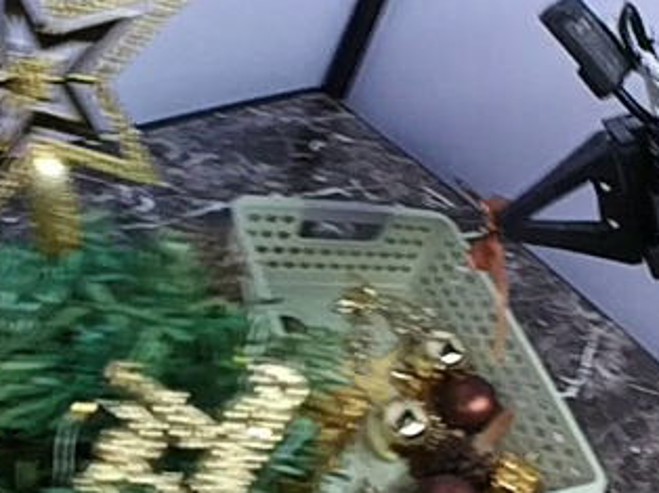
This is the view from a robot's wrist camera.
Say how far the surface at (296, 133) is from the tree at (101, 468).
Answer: ~28.0 in
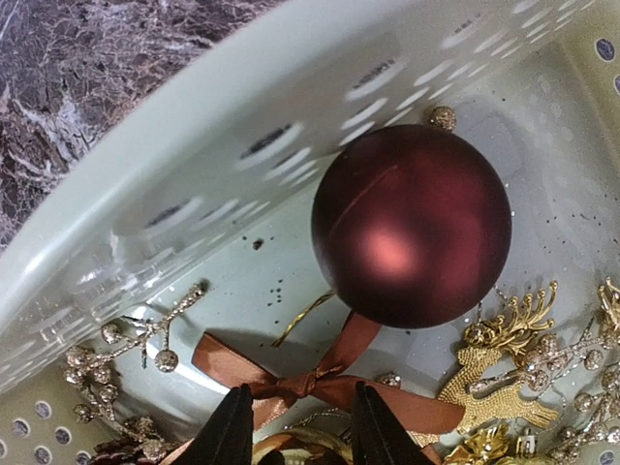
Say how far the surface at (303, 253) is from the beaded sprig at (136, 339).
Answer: ~3.0 in
